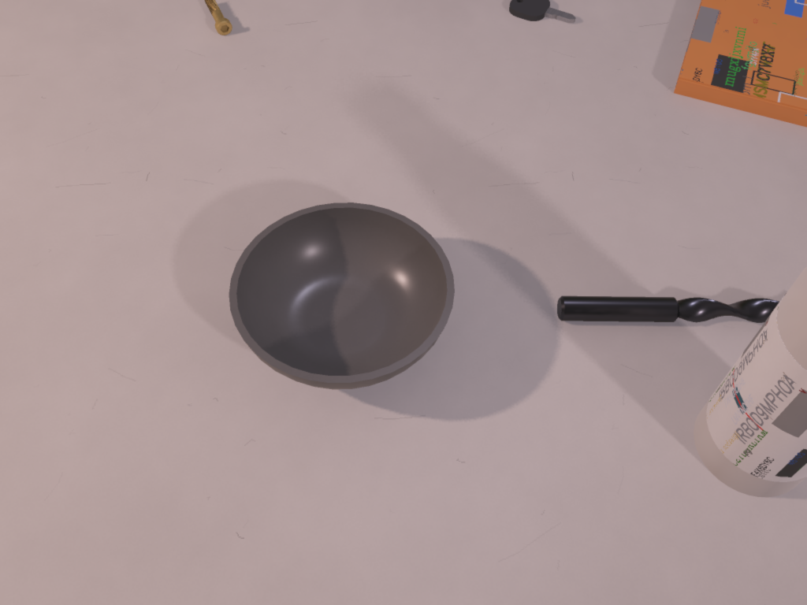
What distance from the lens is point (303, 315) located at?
0.32 meters

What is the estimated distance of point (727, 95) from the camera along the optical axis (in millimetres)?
407

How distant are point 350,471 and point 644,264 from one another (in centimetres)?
16.6

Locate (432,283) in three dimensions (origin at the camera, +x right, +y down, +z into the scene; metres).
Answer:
(0.012, -0.008, 0.317)

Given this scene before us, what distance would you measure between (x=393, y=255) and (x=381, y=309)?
25 millimetres

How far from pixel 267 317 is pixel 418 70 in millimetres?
189

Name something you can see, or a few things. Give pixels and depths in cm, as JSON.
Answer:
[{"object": "bolt", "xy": [219, 18], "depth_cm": 43.9}]

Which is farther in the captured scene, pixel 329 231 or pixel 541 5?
pixel 541 5

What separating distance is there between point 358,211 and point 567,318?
0.10m

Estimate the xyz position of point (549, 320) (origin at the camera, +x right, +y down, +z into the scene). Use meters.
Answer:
(0.064, 0.008, 0.328)

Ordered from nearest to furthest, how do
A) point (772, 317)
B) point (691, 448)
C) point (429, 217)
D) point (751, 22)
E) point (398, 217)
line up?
point (772, 317), point (691, 448), point (398, 217), point (429, 217), point (751, 22)

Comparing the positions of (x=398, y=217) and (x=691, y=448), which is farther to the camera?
(x=398, y=217)

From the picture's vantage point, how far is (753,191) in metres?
0.38

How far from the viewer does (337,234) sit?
33.3cm

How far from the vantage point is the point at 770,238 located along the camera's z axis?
35.8cm

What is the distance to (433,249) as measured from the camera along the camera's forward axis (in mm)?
313

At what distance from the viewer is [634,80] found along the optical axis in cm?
42.4

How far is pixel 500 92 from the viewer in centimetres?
41.6
